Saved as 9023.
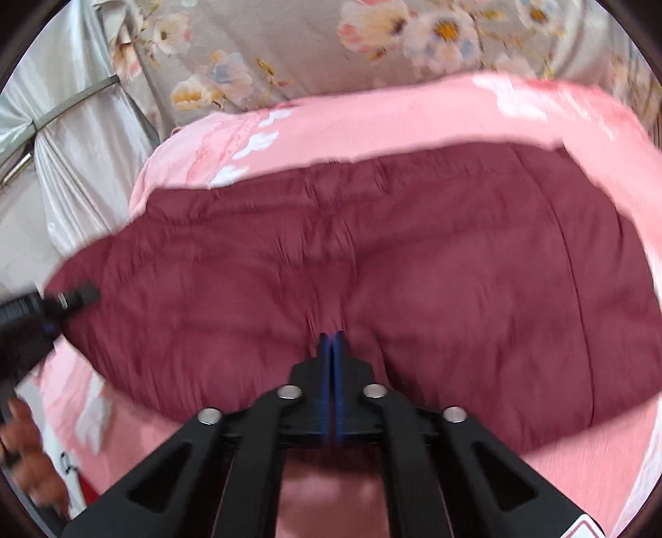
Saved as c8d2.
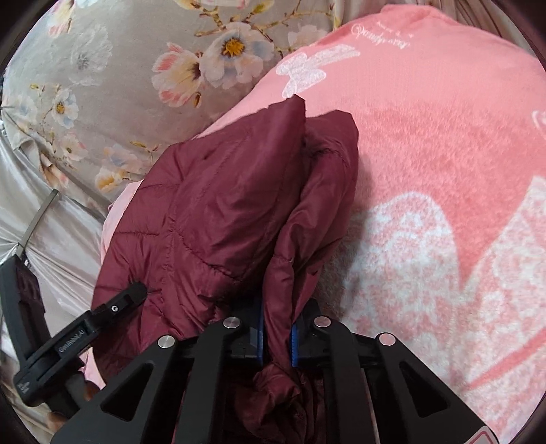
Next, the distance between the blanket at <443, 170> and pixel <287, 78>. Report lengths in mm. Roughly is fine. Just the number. 458
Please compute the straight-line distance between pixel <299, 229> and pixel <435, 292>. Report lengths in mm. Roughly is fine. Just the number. 90
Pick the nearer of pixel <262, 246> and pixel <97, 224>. pixel <262, 246>
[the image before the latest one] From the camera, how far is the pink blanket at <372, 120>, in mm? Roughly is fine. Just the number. 399
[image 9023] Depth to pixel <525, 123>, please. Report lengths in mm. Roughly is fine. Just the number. 272
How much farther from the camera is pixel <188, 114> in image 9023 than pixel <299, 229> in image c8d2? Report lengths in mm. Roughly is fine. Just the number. 511
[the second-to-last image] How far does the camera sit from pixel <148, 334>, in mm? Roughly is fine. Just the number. 144
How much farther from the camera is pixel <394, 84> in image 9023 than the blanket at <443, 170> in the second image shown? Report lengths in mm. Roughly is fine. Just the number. 400
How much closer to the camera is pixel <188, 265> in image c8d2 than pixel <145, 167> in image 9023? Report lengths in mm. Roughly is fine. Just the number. 470
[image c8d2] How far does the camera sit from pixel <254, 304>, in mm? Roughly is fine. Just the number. 91
